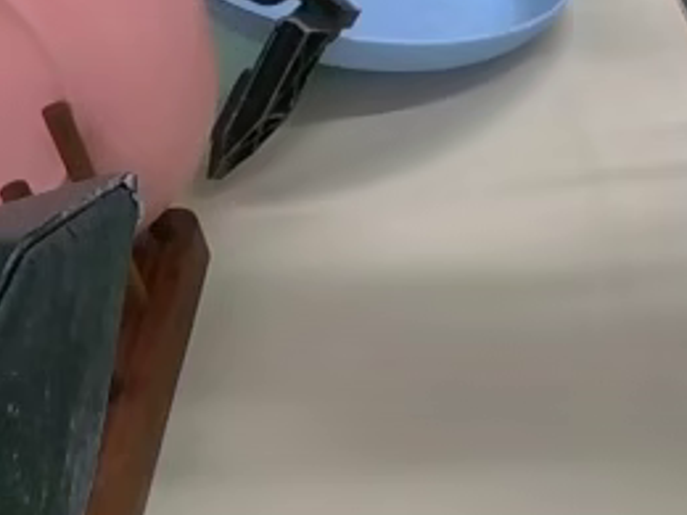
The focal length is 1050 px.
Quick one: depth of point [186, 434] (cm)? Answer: 34.5 cm.
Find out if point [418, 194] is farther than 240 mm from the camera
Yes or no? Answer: Yes.
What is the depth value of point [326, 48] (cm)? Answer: 45.4 cm.
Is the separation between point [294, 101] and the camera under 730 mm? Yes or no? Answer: Yes.
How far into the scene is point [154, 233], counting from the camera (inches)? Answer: 15.0 in.
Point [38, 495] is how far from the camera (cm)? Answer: 7.9 cm.
